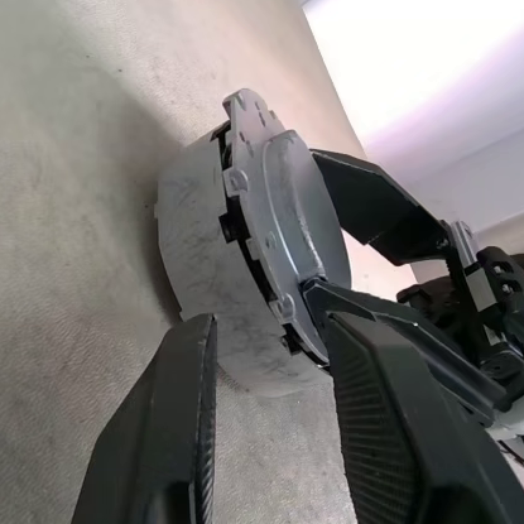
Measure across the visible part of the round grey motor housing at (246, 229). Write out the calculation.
Actual size ~ 8.3 cm
Endpoints: (214, 130), (299, 389)
Apparent size = sqrt((299 - 214)**2 + (389 - 130)**2) = 273 px
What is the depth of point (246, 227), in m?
0.132
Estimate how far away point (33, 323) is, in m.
0.107
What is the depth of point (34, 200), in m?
0.120
